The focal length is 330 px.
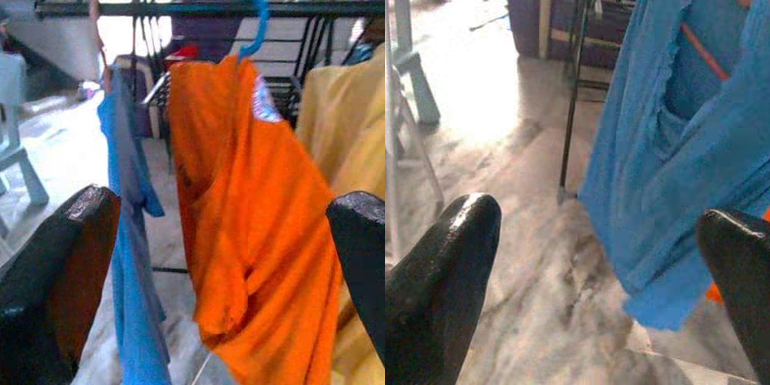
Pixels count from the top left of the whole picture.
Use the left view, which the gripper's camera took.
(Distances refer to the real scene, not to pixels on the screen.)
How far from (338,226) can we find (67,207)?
3.03 inches

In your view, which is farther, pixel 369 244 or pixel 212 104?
pixel 212 104

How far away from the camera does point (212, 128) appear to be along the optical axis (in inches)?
15.52

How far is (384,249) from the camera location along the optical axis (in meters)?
0.075

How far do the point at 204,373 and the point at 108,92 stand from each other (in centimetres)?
75.0

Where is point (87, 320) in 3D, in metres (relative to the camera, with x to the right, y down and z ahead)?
(-0.025, 0.030, 0.077)

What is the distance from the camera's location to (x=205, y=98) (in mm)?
393

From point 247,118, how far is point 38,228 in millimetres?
284

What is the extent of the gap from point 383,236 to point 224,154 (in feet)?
0.939

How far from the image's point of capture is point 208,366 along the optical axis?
0.851 metres

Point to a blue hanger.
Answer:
(263,21)

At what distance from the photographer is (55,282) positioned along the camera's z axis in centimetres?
6.2

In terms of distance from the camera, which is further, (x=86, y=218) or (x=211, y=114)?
(x=211, y=114)

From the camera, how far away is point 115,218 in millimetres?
102

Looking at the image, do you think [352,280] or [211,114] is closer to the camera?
[352,280]

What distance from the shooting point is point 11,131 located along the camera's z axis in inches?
45.33

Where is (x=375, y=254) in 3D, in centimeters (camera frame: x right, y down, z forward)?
(4.4, 1.5, 7.8)

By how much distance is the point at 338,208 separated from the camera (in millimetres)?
97
